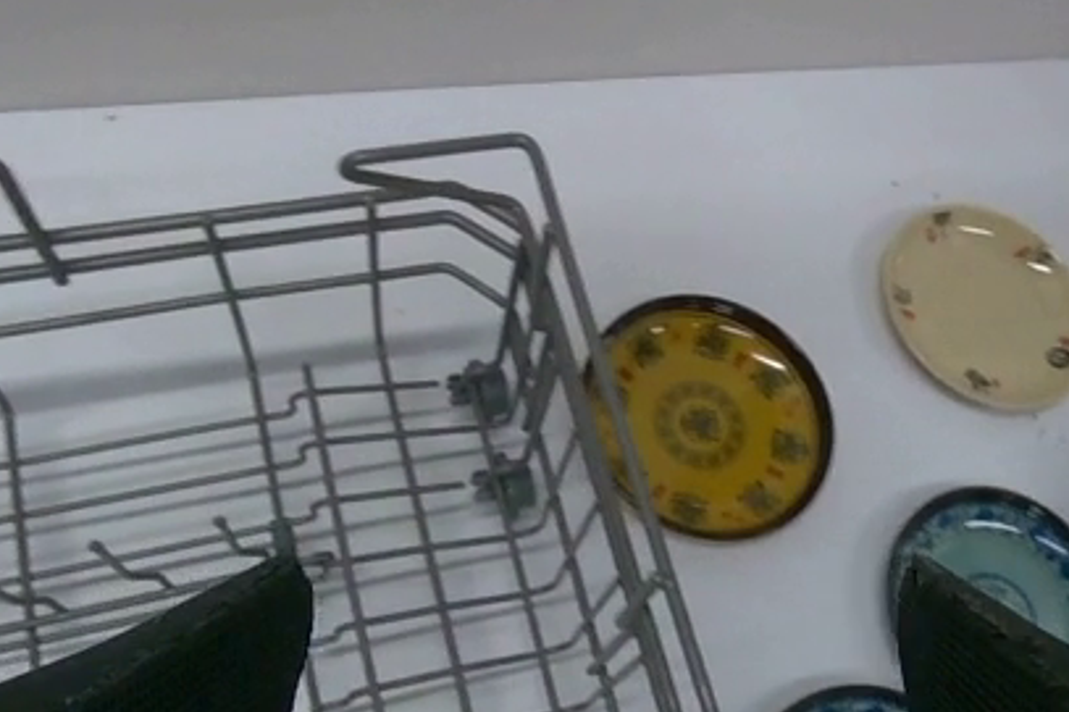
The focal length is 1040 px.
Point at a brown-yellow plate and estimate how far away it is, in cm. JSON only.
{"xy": [723, 398], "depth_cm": 60.2}
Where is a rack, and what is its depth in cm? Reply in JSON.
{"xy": [69, 419], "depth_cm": 50.0}
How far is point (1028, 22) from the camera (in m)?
0.747
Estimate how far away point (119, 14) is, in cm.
51.7
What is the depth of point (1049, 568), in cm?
61.3
